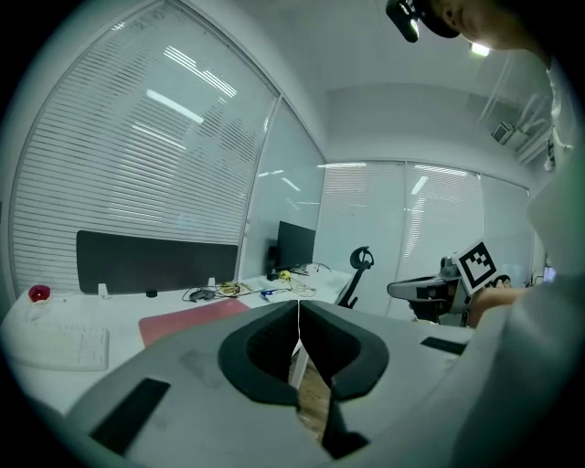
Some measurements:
* **the mat at (187, 319) / point (365, 112) distance:** 3061 millimetres.
* **point (246, 154) z distance from camera:** 809 millimetres.
* **distance from camera to the mat at (187, 319):** 371 millimetres.
* **depth of point (206, 136):** 562 millimetres.
